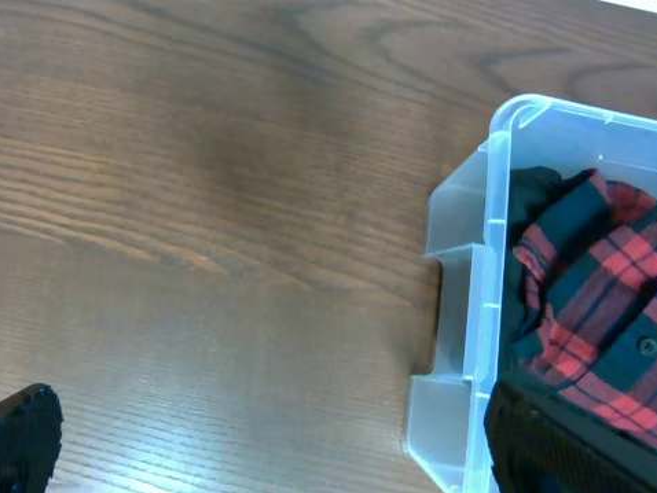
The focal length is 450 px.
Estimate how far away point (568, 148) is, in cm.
31.7
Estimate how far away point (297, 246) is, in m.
0.385
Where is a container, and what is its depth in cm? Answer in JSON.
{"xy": [551, 132], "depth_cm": 30.0}
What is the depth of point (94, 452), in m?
0.343
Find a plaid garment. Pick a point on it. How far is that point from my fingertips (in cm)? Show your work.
Where the fingertips would meet: pixel (258, 406), depth ≈ 9.5 cm
Plaid garment: pixel (606, 342), depth ≈ 29.0 cm
Forward = object depth - fingertip depth = 29.0 - 9.5 = 19.5 cm
Right of the fingertips ≈ 22.6 cm
Down from the fingertips ≈ 2.8 cm
Total distance = √(forward² + right² + down²) = √(19.5² + 22.6² + 2.8²) = 30.0 cm
